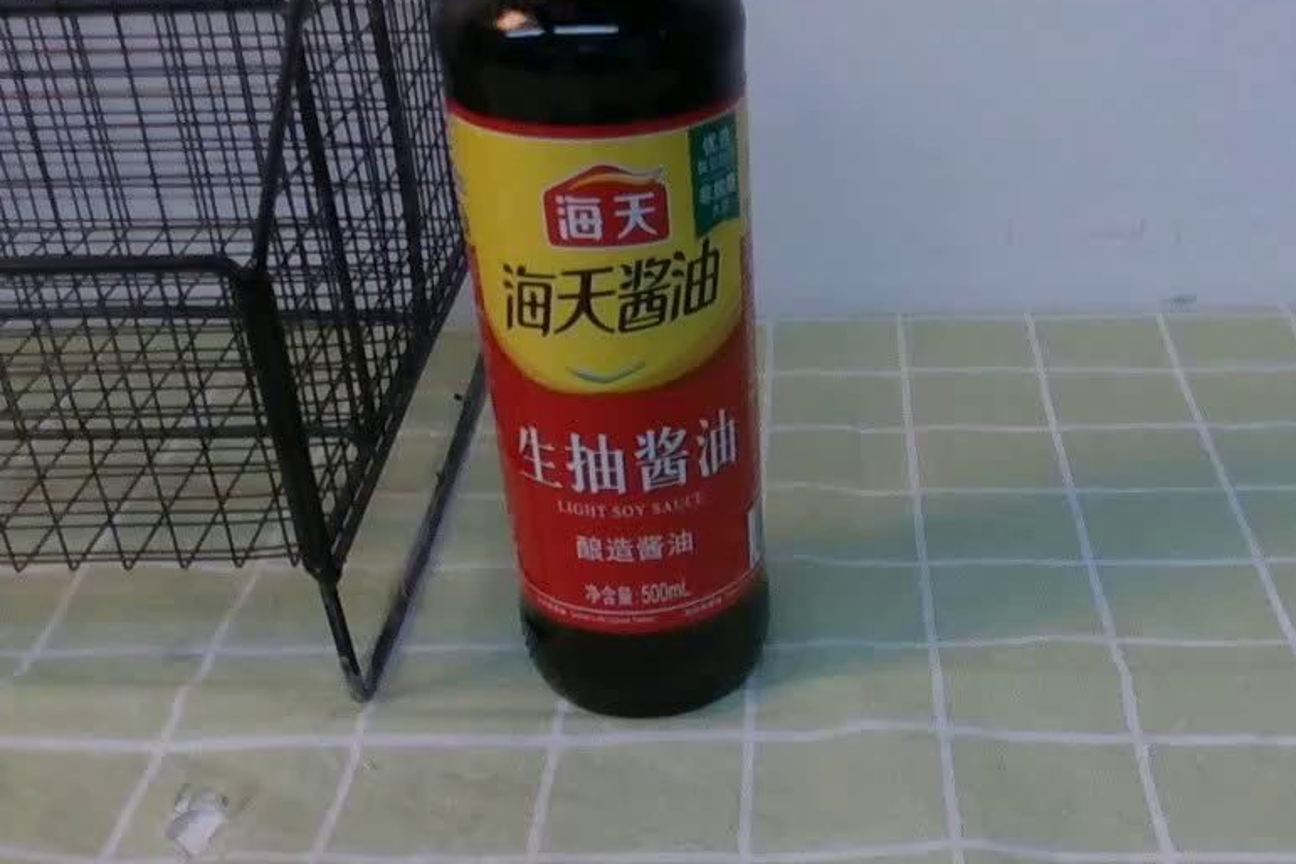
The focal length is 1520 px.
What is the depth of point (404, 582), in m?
0.431
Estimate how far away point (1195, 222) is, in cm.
56.2
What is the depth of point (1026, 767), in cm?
38.1
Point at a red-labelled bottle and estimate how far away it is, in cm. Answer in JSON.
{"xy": [590, 57], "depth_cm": 28.9}
